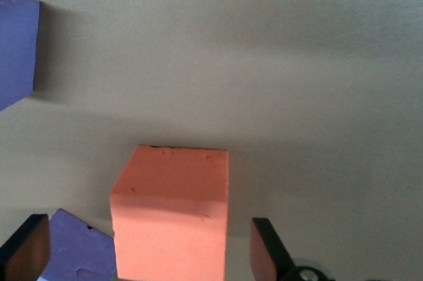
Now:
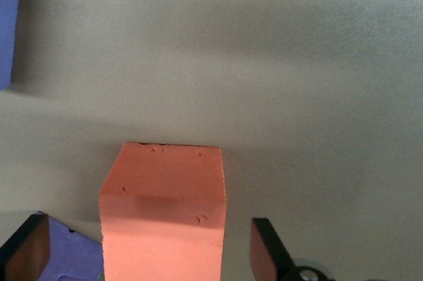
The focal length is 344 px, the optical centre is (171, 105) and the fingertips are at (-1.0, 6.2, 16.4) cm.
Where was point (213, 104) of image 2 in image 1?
[220, 109]
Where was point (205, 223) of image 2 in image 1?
[209, 222]
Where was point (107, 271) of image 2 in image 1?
[119, 266]
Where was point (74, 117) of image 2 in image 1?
[91, 122]
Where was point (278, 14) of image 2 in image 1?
[284, 11]
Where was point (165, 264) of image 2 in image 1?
[171, 260]
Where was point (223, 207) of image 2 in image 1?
[225, 207]
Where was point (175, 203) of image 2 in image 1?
[180, 203]
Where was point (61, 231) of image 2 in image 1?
[80, 228]
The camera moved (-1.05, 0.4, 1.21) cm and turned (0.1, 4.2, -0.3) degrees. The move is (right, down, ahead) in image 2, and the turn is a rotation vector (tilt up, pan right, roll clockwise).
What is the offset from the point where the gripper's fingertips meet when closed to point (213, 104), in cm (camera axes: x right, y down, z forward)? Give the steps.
Match in image 1: (220, 109)
Lens distortion: small
Corrected for the turn = (220, 109) rotated by (-0.1, -4.2, 0.3) degrees = (194, 110)
Parallax in x = 194 − 213 = -19 px
Pixels from centre = 194 − 171 = 23 px
Depth = (focal length × move right − pixels from centre × move ahead) ÷ parallax = (344 × (-1.05) − 23 × 1.21) ÷ (-19) = (-361.2 − 27.83) ÷ (-19) = -389.03 ÷ (-19) = 20.5 cm
Right of the camera = (x − centre x) × depth ÷ focal length = (213 − 171) × 20.5 ÷ 344 = 2.5 cm
Down from the camera = (y − centre y) × depth ÷ focal length = (104 − 105) × 20.5 ÷ 344 = -0.1 cm
Offset = (right, down, depth) − fingertips = (2.5, -0.1, 20.5) − (-1.0, 6.2, 16.4) = (3.5, -6.3, 4.1) cm
Would closing now pinch that exact spot? no
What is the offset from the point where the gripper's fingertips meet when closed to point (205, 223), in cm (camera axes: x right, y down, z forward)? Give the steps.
Match in image 1: (209, 222)
Lens distortion: small
Corrected for the turn = (209, 222) rotated by (-0.1, -4.2, 0.3) degrees = (183, 222)
Parallax in x = 183 − 205 = -22 px
Pixels from centre = 183 − 171 = 12 px
Depth = (focal length × move right − pixels from centre × move ahead) ÷ parallax = (344 × (-1.05) − 12 × 1.21) ÷ (-22) = (-361.2 − 14.52) ÷ (-22) = -375.72 ÷ (-22) = 17.1 cm
Right of the camera = (x − centre x) × depth ÷ focal length = (205 − 171) × 17.1 ÷ 344 = 1.7 cm
Down from the camera = (y − centre y) × depth ÷ focal length = (223 − 105) × 17.1 ÷ 344 = 5.9 cm
Offset = (right, down, depth) − fingertips = (1.7, 5.9, 17.1) − (-1.0, 6.2, 16.4) = (2.7, -0.3, 0.7) cm
Would closing now pinch that exact spot? maybe
